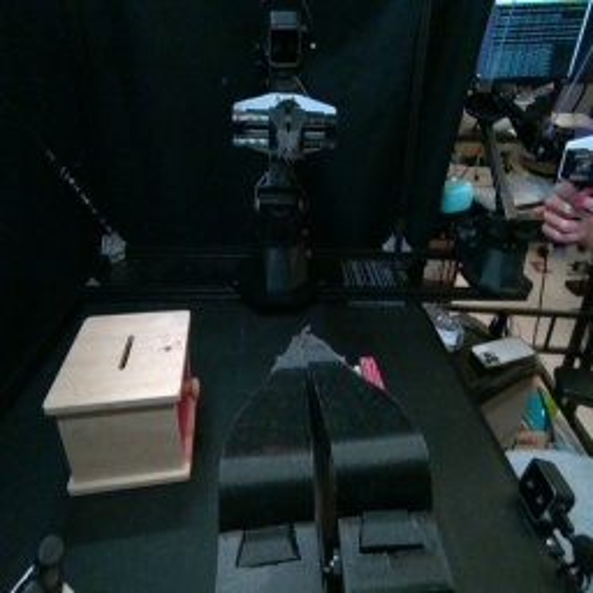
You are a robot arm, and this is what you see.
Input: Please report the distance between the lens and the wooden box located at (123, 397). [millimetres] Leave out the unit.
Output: 432
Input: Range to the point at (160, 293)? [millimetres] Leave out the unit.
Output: 839
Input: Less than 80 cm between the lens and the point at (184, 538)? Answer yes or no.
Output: Yes.
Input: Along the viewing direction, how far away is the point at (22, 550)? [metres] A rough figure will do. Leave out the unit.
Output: 0.43
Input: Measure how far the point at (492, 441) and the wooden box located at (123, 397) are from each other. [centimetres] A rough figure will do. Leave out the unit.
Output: 53
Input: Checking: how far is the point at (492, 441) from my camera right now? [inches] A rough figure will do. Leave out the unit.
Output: 22
